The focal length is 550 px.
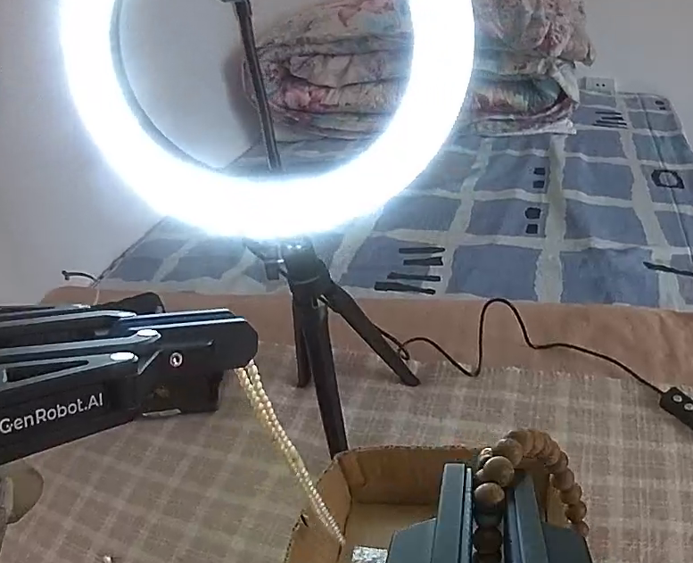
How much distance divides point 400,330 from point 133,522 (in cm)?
33.8

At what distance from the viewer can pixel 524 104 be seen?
1036 mm

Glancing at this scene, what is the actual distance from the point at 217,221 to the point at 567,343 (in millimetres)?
358

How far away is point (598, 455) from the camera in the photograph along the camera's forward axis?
39.7 cm

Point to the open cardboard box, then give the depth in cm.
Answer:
(375, 460), 38.5 cm

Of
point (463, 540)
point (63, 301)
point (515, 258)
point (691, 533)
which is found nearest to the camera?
point (463, 540)

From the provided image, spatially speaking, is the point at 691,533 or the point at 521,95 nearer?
the point at 691,533

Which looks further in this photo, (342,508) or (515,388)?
(515,388)

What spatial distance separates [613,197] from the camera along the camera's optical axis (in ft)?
2.640

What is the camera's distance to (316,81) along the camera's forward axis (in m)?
1.145

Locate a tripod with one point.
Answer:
(311, 314)

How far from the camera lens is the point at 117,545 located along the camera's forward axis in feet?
1.384

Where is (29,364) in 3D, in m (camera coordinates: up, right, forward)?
(-0.020, -0.092, 0.136)

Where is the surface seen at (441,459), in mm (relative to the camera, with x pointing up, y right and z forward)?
(-126, 64, 369)

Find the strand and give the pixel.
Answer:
(291, 455)

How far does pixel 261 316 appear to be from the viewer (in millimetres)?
660

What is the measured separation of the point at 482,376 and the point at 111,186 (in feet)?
2.477

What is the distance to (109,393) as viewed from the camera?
0.137 m

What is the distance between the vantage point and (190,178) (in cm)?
35.9

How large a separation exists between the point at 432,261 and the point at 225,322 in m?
0.545

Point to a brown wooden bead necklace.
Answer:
(490, 519)
